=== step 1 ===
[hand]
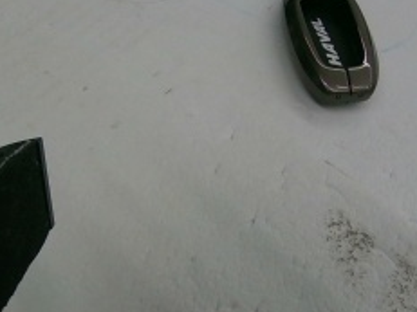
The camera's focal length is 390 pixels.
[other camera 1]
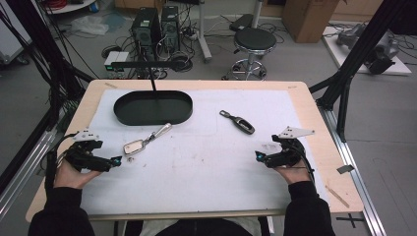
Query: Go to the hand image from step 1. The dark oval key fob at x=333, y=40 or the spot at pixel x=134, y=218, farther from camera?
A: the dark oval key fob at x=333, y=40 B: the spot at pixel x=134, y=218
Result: A: the dark oval key fob at x=333, y=40
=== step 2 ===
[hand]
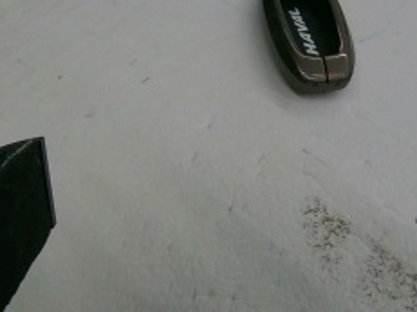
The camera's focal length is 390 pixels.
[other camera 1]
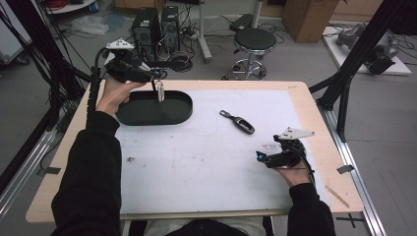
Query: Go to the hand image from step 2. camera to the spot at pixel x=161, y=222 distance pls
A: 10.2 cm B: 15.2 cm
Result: B: 15.2 cm
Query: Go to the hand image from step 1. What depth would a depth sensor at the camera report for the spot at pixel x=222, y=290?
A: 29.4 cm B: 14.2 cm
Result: B: 14.2 cm
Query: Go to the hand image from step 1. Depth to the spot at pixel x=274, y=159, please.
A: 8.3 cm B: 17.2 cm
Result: B: 17.2 cm
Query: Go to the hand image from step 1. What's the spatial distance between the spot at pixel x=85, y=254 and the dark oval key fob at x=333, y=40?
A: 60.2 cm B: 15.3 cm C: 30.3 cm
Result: B: 15.3 cm
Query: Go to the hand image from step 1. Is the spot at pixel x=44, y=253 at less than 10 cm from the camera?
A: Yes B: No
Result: B: No
